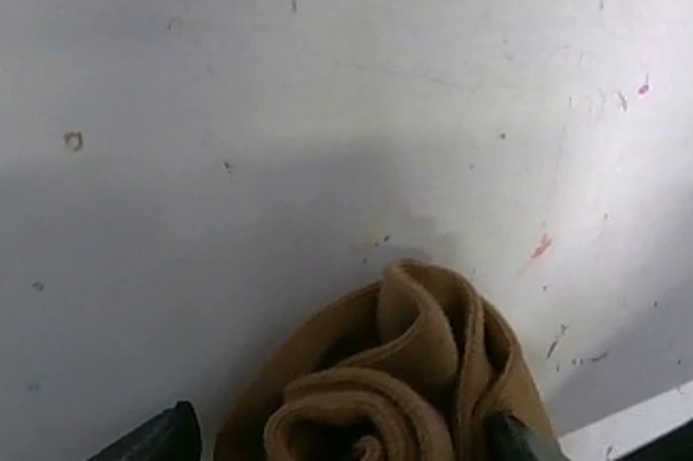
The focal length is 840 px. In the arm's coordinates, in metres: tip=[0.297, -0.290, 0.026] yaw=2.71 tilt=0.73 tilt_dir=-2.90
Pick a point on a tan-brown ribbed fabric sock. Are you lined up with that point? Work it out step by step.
Tan-brown ribbed fabric sock: at (352, 451)
Going straight down, the gripper lands at: (336, 429)
Error right in the image ≈ -0.003 m
Error up in the image ≈ 0.002 m
Image right, in the arm's axes = (cos(yaw), sin(yaw)) = (cos(2.71), sin(2.71)) = (-0.908, 0.418)
Image up, in the arm's axes = (-sin(yaw), cos(yaw)) = (-0.418, -0.908)
Move = error right × image right + error up × image up = -0.003 × (-0.908, 0.418) + 0.002 × (-0.418, -0.908) = (0.002, -0.003) m
New position = tip + move = (0.297, -0.290) + (0.002, -0.003) = (0.299, -0.293) m
Distance to move = √(0.002² + (-0.003)²) = 0.004 m
Lined up (within 0.02 m)? 0.004 < 0.02, so yes
